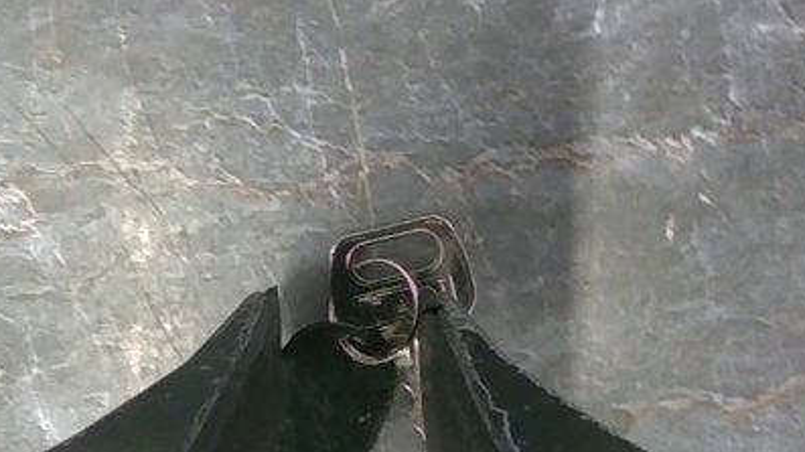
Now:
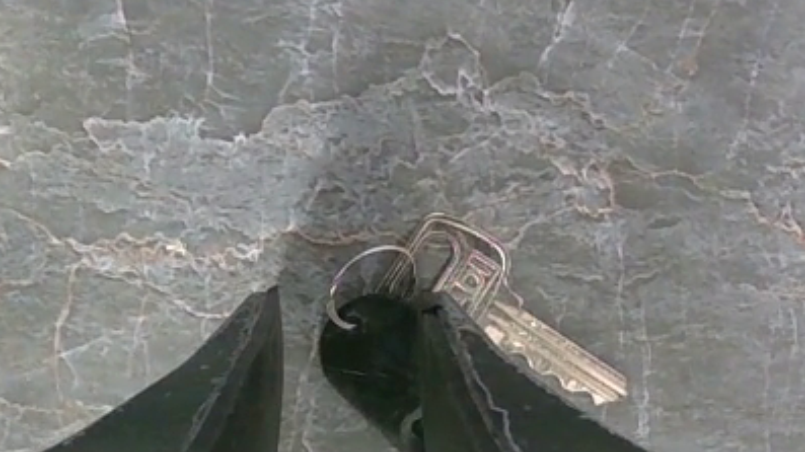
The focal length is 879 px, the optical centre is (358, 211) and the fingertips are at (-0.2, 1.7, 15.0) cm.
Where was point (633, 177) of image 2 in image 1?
[44, 181]
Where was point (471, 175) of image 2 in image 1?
out of view
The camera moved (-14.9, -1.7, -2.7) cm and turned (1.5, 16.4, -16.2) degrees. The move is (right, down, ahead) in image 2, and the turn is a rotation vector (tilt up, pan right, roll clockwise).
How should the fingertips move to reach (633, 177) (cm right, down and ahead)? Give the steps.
In image 1: (44, 181)
Lens distortion: small
With the camera's turn undone = (44, 181) rotated by (-1.5, -16.4, 16.2) degrees = (-255, 62)
Parallax in x = -255 - 633 = -888 px
Pixels from centre = -255 - 358 = -613 px
Depth = (focal length × move right - pixels from centre × move ahead) / parallax = (879 × (-14.9) - (-613) × (-2.7)) / (-888) = (-13097.1 - 1655.1) / (-888) = -14752.2 / (-888) = 16.6 cm
Right of the camera = (x - centre x) × depth / focal length = (633 - 358) × 16.6 / 879 = 5.2 cm
Down from the camera = (y - centre y) × depth / focal length = (177 - 211) × 16.6 / 879 = -0.6 cm
Offset = (right, down, depth) - fingertips = (5.2, -0.6, 16.6) - (-0.2, 1.7, 15.0) = (5.4, -2.3, 1.6) cm
Is that point where the fingertips would close? no
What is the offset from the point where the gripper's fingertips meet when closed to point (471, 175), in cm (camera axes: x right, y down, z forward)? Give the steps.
In image 1: out of view, so can't triangulate
Depth ≈ 16.1 cm
Right of the camera = (x - centre x) × depth / focal length = (471 - 358) × 16.1 / 879 = 2.1 cm
Down from the camera = (y - centre y) × depth / focal length = (175 - 211) × 16.1 / 879 = -0.7 cm
Offset = (right, down, depth) - fingertips = (2.1, -0.7, 16.1) - (-0.2, 1.7, 15.0) = (2.3, -2.4, 1.1) cm
Is that point where the fingertips would close? no
